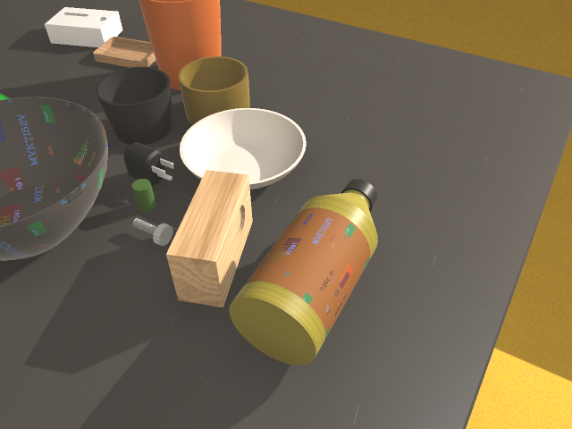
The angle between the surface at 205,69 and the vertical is 0°.
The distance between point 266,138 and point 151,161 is 0.127 m.
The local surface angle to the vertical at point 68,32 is 0°.
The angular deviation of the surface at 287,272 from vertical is 87°.
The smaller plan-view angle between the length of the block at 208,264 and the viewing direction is 12°.
